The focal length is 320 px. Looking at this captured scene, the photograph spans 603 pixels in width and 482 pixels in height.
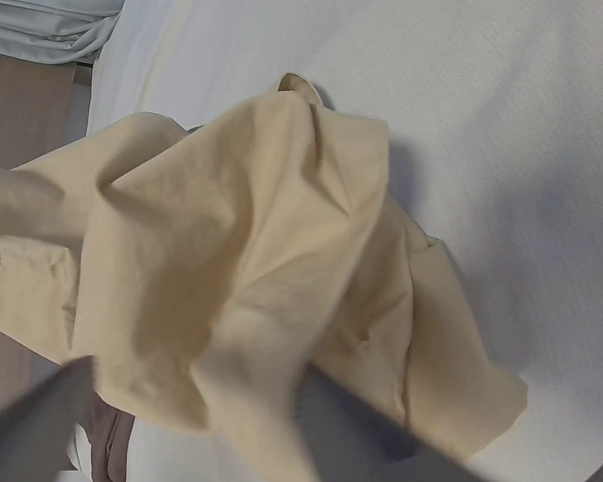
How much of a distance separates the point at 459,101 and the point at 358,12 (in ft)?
0.33

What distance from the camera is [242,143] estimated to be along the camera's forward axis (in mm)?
142

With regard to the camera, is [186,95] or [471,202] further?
[186,95]

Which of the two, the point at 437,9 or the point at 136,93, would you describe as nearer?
the point at 437,9

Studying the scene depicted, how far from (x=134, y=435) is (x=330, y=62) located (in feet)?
1.55

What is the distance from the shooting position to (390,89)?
0.18m

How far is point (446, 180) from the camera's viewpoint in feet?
0.53

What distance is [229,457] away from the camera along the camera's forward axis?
0.792ft

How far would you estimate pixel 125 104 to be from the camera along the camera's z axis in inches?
22.14

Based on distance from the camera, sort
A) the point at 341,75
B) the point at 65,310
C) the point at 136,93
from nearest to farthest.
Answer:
the point at 65,310 → the point at 341,75 → the point at 136,93

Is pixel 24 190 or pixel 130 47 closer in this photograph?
pixel 24 190

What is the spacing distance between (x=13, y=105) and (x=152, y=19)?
700 mm

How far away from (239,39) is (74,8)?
3.379 ft

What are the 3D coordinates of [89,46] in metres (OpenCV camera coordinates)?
(-0.727, -0.710, 0.870)

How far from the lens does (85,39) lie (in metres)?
0.85

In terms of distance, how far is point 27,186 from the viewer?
0.15 m

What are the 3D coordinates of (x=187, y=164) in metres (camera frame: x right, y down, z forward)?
(-0.049, -0.033, 0.133)

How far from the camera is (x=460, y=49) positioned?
152 mm

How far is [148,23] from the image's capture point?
0.55 meters

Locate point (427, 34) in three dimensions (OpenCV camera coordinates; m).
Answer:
(0.077, -0.109, 0.163)

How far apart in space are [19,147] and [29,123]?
0.344 ft

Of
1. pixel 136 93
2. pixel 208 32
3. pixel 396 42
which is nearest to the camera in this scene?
pixel 396 42

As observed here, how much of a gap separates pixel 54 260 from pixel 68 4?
3.954 feet
